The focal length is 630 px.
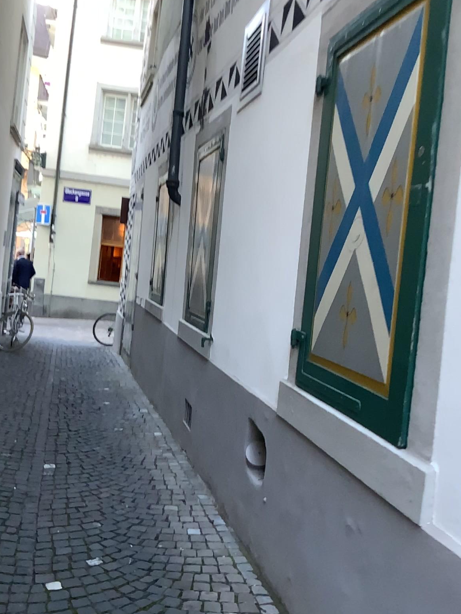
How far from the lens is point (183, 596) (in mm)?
2748

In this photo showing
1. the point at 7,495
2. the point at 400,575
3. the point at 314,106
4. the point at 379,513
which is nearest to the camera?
the point at 400,575

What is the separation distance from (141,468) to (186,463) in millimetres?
410

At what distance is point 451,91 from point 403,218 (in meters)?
0.40

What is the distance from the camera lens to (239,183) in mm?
4034

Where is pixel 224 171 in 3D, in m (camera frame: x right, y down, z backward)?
(-0.04, -0.95, -4.40)

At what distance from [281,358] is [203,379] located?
4.94 feet

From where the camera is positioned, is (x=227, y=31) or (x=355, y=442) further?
(x=227, y=31)

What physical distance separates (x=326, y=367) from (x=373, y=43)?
1.24m

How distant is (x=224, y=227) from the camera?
427 centimetres

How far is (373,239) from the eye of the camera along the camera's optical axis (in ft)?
7.24

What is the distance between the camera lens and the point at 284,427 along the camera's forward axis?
290 cm

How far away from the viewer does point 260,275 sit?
11.4 ft

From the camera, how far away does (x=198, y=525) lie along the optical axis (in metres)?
3.54

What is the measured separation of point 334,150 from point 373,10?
0.54 metres

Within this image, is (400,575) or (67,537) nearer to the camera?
(400,575)

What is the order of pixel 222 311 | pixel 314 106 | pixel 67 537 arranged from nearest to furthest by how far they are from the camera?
1. pixel 314 106
2. pixel 67 537
3. pixel 222 311

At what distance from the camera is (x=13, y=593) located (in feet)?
8.78

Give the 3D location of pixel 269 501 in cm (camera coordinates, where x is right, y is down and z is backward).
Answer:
(18, 92, -302)

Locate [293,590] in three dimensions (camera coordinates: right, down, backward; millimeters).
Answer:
(259, 1165, -2641)

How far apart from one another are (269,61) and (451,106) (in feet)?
6.61

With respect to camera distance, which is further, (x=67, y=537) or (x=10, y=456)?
(x=10, y=456)

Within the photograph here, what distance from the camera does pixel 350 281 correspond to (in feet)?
7.77
